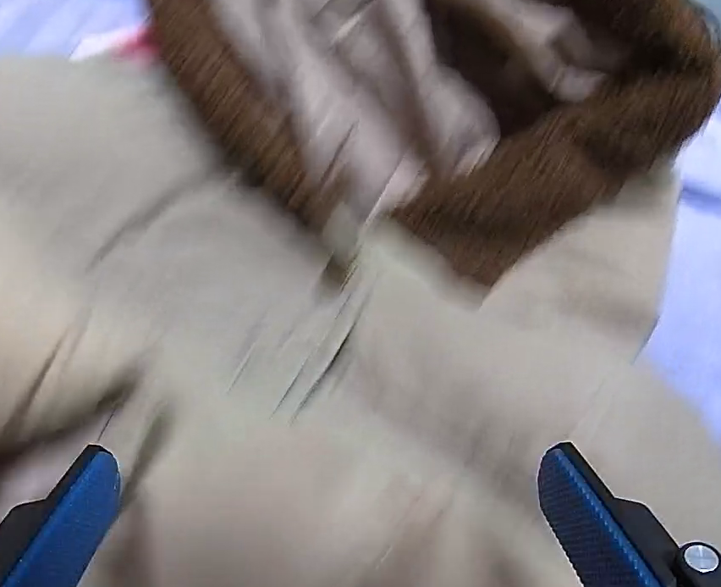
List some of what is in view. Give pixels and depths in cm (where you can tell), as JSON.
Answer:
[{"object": "coat", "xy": [243, 429]}, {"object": "hood", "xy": [412, 30], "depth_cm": 19.0}]

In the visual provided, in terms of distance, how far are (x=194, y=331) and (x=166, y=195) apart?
0.063 meters

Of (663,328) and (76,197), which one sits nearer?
(76,197)

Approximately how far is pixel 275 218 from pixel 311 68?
65 mm

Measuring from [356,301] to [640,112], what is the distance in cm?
13.7

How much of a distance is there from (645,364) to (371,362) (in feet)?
0.372

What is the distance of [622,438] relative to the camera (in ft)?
0.537

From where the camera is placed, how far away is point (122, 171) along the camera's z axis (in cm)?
19.4

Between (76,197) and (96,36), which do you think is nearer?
(76,197)

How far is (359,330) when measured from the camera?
18.3 centimetres

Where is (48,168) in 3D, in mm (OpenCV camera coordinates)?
(-127, -52, 181)

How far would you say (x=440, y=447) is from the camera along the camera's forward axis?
166 mm

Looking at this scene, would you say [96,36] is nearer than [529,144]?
No

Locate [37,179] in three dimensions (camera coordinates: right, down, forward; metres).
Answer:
(-0.130, -0.047, 0.177)

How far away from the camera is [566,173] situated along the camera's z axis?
0.191 m

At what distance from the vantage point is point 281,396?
165 millimetres

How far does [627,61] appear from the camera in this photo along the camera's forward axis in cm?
18.0

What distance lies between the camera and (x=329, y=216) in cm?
18.3
